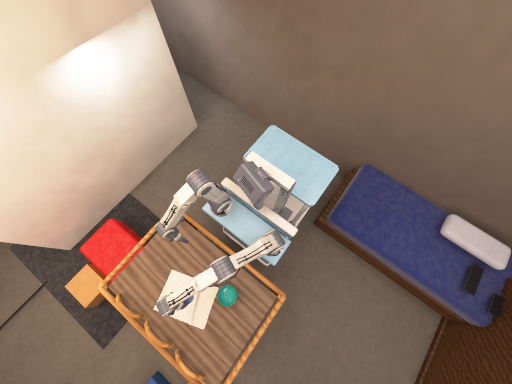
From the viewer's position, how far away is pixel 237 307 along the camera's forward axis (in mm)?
1446

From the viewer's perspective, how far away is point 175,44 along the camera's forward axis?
2648 millimetres

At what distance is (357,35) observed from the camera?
1358 millimetres

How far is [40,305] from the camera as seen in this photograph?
2051mm

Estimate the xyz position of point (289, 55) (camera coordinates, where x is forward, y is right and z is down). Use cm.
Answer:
(177.2, 26.6, -108.6)

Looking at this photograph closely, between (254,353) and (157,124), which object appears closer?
(254,353)

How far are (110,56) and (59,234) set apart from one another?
5.204 ft

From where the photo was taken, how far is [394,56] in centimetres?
132.1

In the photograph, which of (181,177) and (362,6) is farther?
(181,177)

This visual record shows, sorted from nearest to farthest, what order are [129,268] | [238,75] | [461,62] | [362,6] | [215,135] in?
[461,62] < [362,6] < [129,268] < [238,75] < [215,135]

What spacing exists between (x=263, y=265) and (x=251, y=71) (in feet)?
6.277

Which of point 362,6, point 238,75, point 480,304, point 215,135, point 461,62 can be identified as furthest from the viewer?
point 215,135

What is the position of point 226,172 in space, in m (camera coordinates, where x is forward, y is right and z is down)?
(2.537, -0.336, -0.222)

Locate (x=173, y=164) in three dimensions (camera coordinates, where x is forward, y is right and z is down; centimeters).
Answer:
(256.1, -94.8, -31.6)

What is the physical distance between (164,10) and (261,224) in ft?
8.178

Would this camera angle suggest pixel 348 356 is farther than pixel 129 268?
Yes

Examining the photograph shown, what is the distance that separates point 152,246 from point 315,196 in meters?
1.165

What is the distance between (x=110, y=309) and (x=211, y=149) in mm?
1868

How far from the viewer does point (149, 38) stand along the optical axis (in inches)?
63.33

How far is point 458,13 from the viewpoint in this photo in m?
1.027

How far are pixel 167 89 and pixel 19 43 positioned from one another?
3.303 ft

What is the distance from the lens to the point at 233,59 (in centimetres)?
221.6

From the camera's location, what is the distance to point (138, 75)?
67.23 inches
